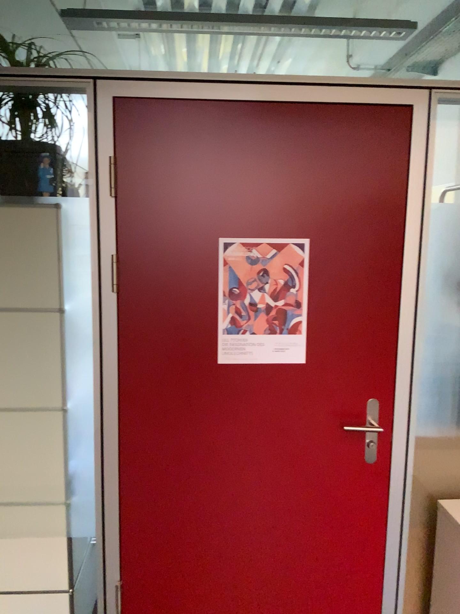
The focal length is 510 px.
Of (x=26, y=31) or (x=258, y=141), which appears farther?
(x=26, y=31)

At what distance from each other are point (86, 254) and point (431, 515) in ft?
5.19

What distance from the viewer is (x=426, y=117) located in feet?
5.41

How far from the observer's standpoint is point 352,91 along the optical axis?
162 cm

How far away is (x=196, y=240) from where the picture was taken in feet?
5.39

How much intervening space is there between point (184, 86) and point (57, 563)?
1.73m

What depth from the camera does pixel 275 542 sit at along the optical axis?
5.91ft

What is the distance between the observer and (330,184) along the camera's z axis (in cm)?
165

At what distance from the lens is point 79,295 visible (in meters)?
1.70

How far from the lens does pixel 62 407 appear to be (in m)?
1.79

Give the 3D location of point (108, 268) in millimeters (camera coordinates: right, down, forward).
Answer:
(-389, -101, 1635)

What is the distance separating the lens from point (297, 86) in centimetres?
159

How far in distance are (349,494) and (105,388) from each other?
93 cm

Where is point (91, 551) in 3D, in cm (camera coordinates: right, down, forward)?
(-51, 92, 187)

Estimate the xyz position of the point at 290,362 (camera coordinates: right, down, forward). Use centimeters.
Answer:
(21, 21, 172)

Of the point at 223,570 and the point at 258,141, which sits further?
the point at 223,570

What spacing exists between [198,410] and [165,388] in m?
0.14

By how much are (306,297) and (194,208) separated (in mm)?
471

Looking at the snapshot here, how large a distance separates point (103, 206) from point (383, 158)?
0.92 metres

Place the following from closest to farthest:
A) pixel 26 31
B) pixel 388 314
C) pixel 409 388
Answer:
1. pixel 388 314
2. pixel 409 388
3. pixel 26 31

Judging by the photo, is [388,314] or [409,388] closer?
[388,314]

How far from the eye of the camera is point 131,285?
5.41 feet

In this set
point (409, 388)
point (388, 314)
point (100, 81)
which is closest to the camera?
point (100, 81)
